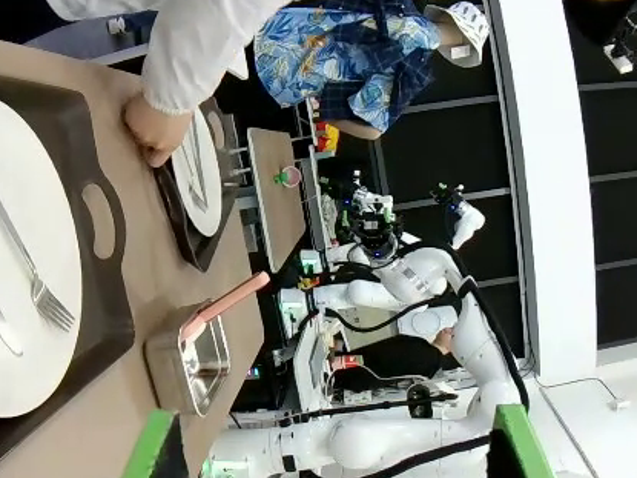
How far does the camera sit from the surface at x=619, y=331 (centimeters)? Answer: 495.7 cm from the camera.
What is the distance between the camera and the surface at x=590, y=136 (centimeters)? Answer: It's 457.9 cm away.
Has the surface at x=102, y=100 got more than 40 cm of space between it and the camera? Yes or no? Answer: yes
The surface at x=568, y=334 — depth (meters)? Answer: The surface at x=568, y=334 sits about 4.760 m away.
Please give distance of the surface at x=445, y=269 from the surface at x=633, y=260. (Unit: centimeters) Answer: I get 440.3 cm.
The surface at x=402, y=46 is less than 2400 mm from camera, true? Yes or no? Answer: yes
